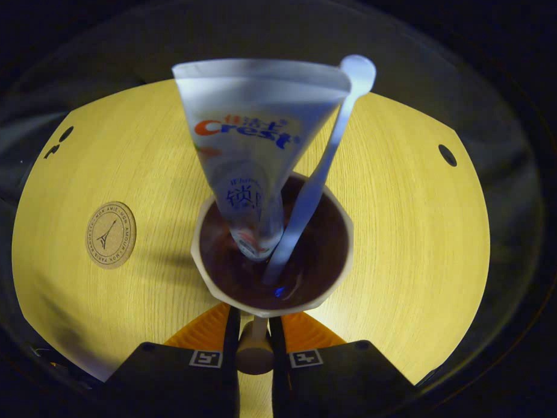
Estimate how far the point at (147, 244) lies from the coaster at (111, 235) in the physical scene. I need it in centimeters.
roughly 5.9cm
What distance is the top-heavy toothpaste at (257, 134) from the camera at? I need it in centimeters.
roughly 5.0cm
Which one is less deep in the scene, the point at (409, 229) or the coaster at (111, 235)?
the coaster at (111, 235)
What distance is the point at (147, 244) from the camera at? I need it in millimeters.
roughly 167mm
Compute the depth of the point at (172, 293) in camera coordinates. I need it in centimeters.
roughly 15.5cm
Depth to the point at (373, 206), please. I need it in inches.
roughly 7.9in
